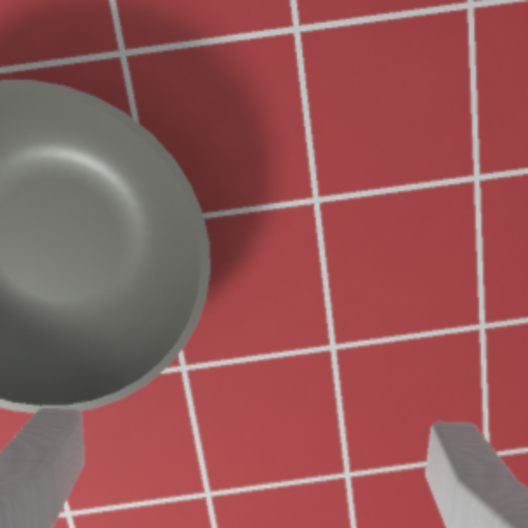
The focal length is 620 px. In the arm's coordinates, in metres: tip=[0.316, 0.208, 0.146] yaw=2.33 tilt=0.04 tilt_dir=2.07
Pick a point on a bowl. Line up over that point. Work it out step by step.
Bowl: at (32, 245)
Where the gripper would land: (251, 276)
Error right in the image ~ -0.078 m
Error up in the image ~ 0.011 m
Image right, in the arm's axes = (cos(yaw), sin(yaw)) = (cos(2.33), sin(2.33)) = (-0.688, 0.725)
Image up, in the arm's axes = (-sin(yaw), cos(yaw)) = (-0.725, -0.688)
Move = error right * image right + error up * image up = -0.078 * (-0.688, 0.725) + 0.011 * (-0.725, -0.688) = (0.046, -0.064) m
New position = tip + move = (0.316, 0.208) + (0.046, -0.064) = (0.362, 0.144) m
Distance to move = sqrt(0.046**2 + (-0.064)**2) = 0.079 m
Lined up before the move (within 0.02 m)? 0.079 >= 0.02, so no
